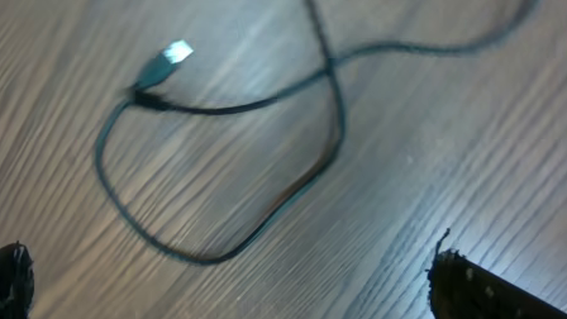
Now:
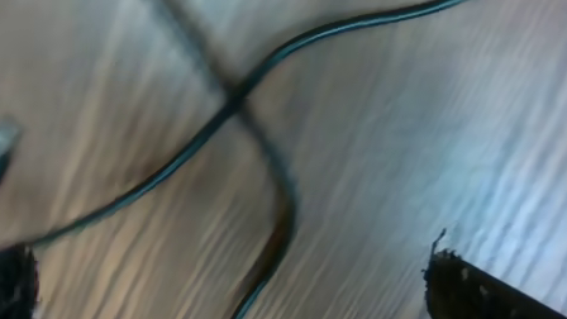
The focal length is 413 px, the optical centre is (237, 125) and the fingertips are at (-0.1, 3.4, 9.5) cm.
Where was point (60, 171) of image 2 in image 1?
[206, 82]
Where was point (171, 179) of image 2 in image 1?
[272, 106]
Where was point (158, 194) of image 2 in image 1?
[261, 113]
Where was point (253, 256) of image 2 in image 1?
[302, 171]
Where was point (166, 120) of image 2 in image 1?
[280, 72]
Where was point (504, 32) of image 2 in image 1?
[483, 78]
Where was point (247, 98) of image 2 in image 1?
[335, 69]
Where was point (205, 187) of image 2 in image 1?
[288, 119]
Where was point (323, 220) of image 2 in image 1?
[353, 159]
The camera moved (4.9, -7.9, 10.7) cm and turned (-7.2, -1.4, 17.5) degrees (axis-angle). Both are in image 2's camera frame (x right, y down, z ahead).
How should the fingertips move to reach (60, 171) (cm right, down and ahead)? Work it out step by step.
In image 1: (206, 82)
Lens distortion: small
With the camera's turn undone = (206, 82) rotated by (7.2, 1.4, -17.5) degrees = (196, 40)
Shift in x = 196 - 60 = 136 px
Pixels from centre = 196 - 237 = -41 px
Depth = (focal length * move right - pixels from centre * move ahead) / shift = (413 * 4.9 - (-41) * 10.7) / 136 = (2023.7 - (-438.7)) / 136 = 2462.4 / 136 = 18.1 cm
Right of the camera = (x - centre x) * depth / focal length = (60 - 237) * 18.1 / 413 = -7.8 cm
Down from the camera = (y - centre y) * depth / focal length = (171 - 125) * 18.1 / 413 = 2.0 cm
From the fingertips = (right, down, depth) - fingertips = (-7.8, 2.0, 18.1) - (-0.1, 3.4, 9.5) = (-7.7, -1.4, 8.6) cm
If I closed now, would that point be between the fingertips? no
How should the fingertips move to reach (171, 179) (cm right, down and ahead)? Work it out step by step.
In image 1: (272, 106)
Lens distortion: small
With the camera's turn undone = (272, 106) rotated by (7.2, 1.4, -17.5) degrees = (267, 43)
Shift in y = 43 - 179 = -136 px
Pixels from centre = 43 - 125 = -82 px
Depth = (focal length * move down - pixels from centre * move ahead) / shift = (413 * (-7.9) - (-82) * 10.7) / (-136) = (-3262.7 - (-877.4)) / (-136) = -2385.3 / (-136) = 17.5 cm
Right of the camera = (x - centre x) * depth / focal length = (171 - 237) * 17.5 / 413 = -2.8 cm
Down from the camera = (y - centre y) * depth / focal length = (179 - 125) * 17.5 / 413 = 2.3 cm
From the fingertips = (right, down, depth) - fingertips = (-2.8, 2.3, 17.5) - (-0.1, 3.4, 9.5) = (-2.7, -1.1, 8.0) cm
If I closed now, would that point be between the fingertips? no
